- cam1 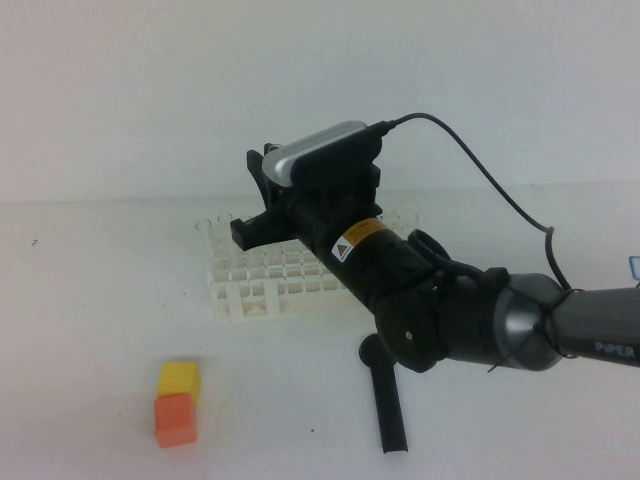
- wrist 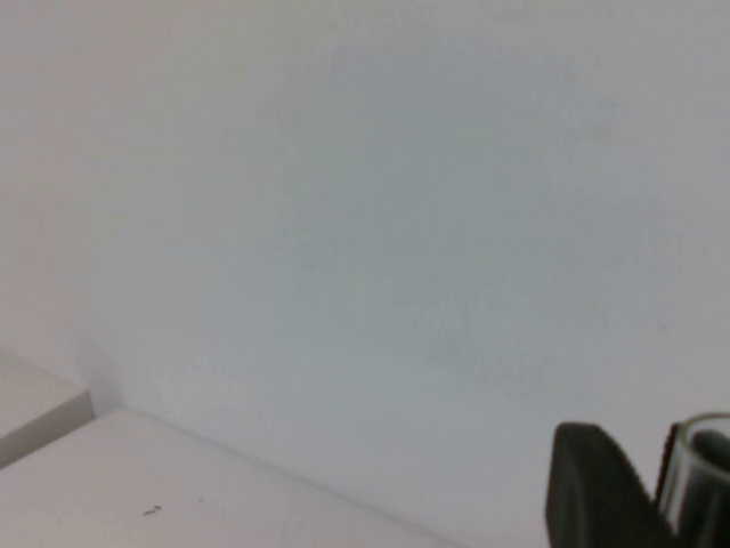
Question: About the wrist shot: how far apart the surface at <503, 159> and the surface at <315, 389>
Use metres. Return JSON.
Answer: {"result_m": 0.186}

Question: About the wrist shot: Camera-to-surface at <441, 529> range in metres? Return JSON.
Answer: {"result_m": 0.395}

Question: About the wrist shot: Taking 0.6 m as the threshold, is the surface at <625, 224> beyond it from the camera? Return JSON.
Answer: {"result": false}

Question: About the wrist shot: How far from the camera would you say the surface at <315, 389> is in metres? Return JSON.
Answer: {"result_m": 0.413}

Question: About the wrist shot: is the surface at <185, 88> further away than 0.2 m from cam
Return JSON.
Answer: {"result": true}

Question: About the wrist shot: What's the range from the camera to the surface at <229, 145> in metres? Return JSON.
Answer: {"result_m": 0.378}

